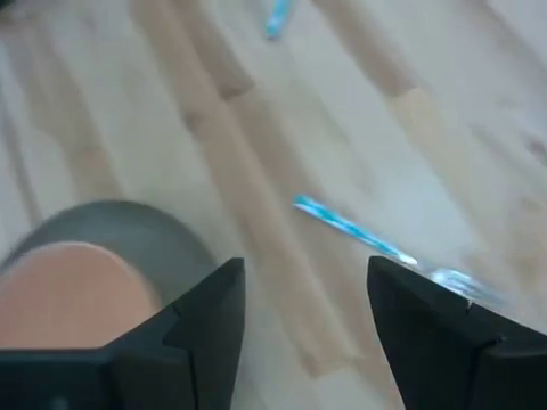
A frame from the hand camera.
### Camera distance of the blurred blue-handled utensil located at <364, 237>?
309 mm

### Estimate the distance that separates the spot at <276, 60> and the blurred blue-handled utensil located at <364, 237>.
198 mm

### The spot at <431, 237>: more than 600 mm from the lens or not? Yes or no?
no

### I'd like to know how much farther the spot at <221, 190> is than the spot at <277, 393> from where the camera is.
53 mm

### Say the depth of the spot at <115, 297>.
278 mm

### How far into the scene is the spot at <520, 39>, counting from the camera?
329 mm

